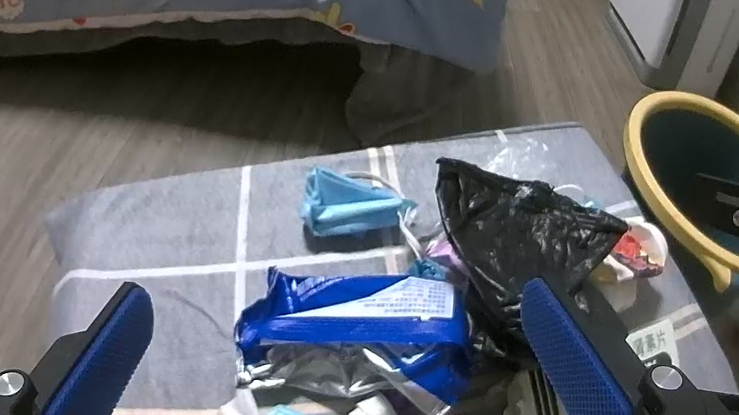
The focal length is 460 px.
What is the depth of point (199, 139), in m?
0.78
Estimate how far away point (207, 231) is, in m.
0.36
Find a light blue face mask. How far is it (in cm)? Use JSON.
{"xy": [361, 203], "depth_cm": 34.8}
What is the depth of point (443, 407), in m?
0.23
